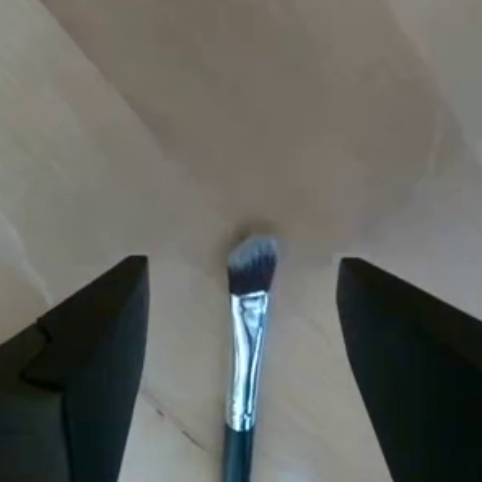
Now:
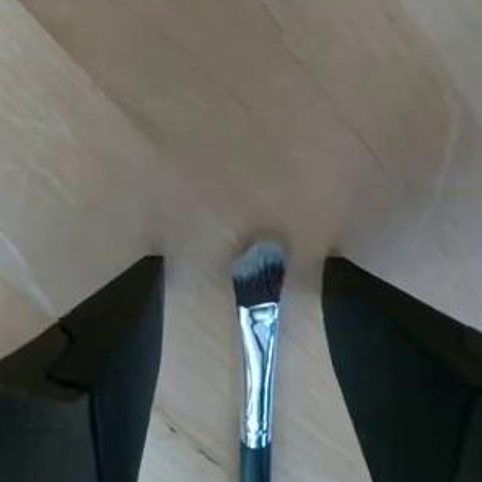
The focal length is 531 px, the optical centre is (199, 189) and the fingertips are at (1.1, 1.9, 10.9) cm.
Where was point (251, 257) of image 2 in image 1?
[247, 248]
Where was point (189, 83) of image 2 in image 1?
[191, 85]
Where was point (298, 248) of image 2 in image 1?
[288, 242]
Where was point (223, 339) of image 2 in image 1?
[212, 326]
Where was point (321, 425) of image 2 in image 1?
[298, 406]
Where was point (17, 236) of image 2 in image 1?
[18, 221]
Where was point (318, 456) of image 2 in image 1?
[294, 437]
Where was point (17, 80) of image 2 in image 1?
[31, 73]
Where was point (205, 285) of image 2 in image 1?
[198, 273]
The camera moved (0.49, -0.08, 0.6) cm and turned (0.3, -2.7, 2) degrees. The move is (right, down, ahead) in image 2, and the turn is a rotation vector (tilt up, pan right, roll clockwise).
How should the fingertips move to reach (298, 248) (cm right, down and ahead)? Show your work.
Same point in image 1: (288, 242)
Lens distortion: small
Corrected for the turn = (288, 242) rotated by (-0.3, 2.7, -2) degrees = (316, 242)
Shift in x = 316 - 298 = 18 px
Pixels from centre = 316 - 199 = 117 px
Depth = (focal length * move right - pixels from centre * move ahead) / shift = (531 * 0.49 - 117 * 0.6) / 18 = (260.19 - 70.2) / 18 = 189.99 / 18 = 10.6 cm
Right of the camera = (x - centre x) * depth / focal length = (298 - 199) * 10.6 / 531 = 2.0 cm
Down from the camera = (y - centre y) * depth / focal length = (248 - 189) * 10.6 / 531 = 1.2 cm
From the fingertips = (right, down, depth) - fingertips = (2.0, 1.2, 10.6) - (1.1, 1.9, 10.9) = (0.9, -0.7, -0.3) cm
Between the fingers? yes
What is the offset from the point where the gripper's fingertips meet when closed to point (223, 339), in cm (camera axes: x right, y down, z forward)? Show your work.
Same point in image 1: (212, 326)
Lens distortion: small
Corrected for the turn = (212, 326) rotated by (-0.3, 2.7, -2) degrees = (242, 328)
Shift in x = 242 - 223 = 19 px
Pixels from centre = 242 - 199 = 43 px
Depth = (focal length * move right - pixels from centre * move ahead) / shift = (531 * 0.49 - 43 * 0.6) / 19 = (260.19 - 25.8) / 19 = 234.39 / 19 = 12.3 cm
Right of the camera = (x - centre x) * depth / focal length = (223 - 199) * 12.3 / 531 = 0.6 cm
Down from the camera = (y - centre y) * depth / focal length = (339 - 189) * 12.3 / 531 = 3.5 cm
From the fingertips = (right, down, depth) - fingertips = (0.6, 3.5, 12.3) - (1.1, 1.9, 10.9) = (-0.5, 1.6, 1.4) cm
Between the fingers? no
